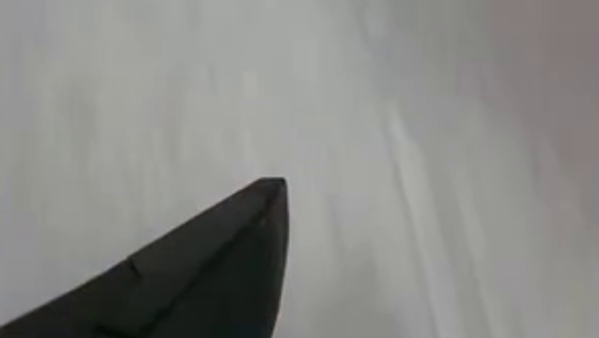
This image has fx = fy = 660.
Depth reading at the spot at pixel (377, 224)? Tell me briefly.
Somewhere near 19.0 centimetres.

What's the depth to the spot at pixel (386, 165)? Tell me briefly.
Its depth is about 19.3 centimetres.

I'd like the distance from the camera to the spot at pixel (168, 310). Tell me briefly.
Around 6.8 centimetres.

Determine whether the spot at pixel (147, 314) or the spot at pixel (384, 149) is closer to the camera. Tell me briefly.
It looks like the spot at pixel (147, 314) is nearer.

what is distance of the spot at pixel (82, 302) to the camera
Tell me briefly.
7.1 centimetres, roughly.

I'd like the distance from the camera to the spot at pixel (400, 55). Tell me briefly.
About 20.0 centimetres from the camera.

